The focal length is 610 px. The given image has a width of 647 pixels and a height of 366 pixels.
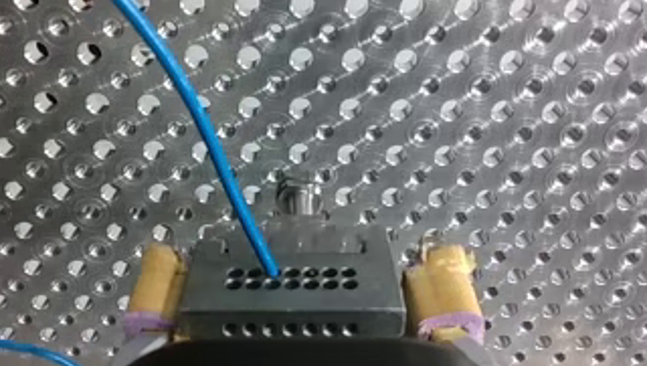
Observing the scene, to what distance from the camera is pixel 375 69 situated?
235 mm

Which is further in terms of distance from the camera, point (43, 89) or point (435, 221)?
point (435, 221)

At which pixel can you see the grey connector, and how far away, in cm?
[292,300], 11.9 cm

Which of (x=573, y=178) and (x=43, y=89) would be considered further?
(x=573, y=178)

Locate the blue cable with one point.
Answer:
(170, 71)

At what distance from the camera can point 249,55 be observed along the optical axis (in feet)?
0.757

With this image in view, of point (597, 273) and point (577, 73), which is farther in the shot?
point (597, 273)

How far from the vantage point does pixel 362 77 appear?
0.776 ft

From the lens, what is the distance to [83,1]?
0.721 feet

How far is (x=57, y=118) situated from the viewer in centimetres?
24.0

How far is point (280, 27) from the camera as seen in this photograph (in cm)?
22.8

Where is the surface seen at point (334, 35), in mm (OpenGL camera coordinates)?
(4, 55, -228)

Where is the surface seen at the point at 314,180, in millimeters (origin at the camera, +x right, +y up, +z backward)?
(-4, 1, -258)

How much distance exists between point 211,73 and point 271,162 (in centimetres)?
4.5

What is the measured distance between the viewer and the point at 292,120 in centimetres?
24.4

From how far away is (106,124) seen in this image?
0.242m

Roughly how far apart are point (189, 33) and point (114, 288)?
12.7 cm

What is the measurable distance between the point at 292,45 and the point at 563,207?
13.6cm

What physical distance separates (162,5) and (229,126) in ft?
0.174
